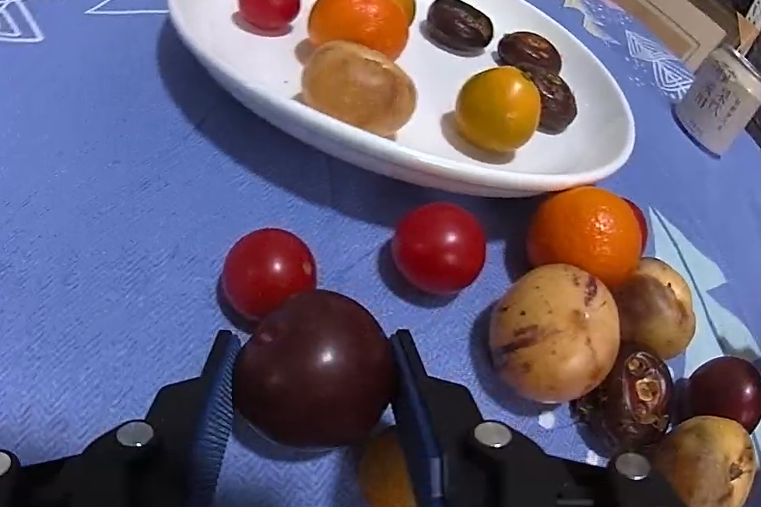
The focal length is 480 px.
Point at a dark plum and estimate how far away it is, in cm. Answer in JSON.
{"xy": [316, 370], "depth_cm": 9.8}
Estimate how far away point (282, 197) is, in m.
0.174
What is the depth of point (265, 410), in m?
0.101
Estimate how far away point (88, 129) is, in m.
0.178
